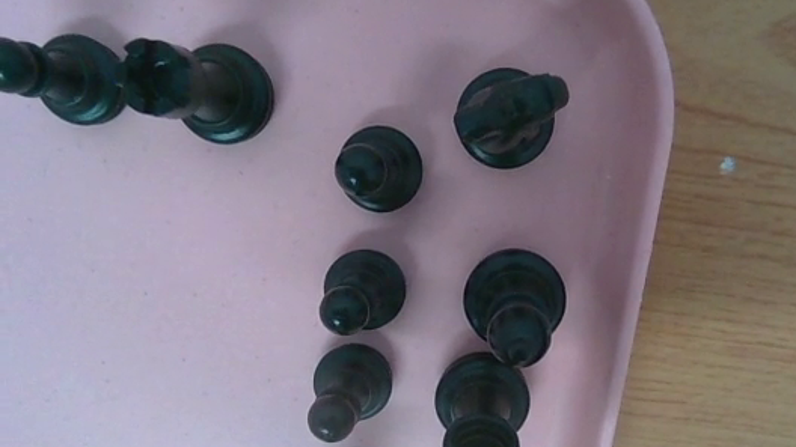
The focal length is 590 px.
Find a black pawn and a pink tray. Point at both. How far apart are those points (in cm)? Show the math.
Black pawn: at (76, 71), depth ≈ 10.1 cm
Pink tray: at (166, 258), depth ≈ 11.8 cm
Gap in the image plane ≈ 3.2 cm
Depth gap = 11.8 - 10.1 = 1.7 cm
Distance = sqrt(gap in the image plane^2 + depth gap^2) = sqrt(3.2^2 + 1.7^2) = 3.6 cm
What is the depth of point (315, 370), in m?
0.123
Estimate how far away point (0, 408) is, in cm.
12.5
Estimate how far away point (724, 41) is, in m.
0.111
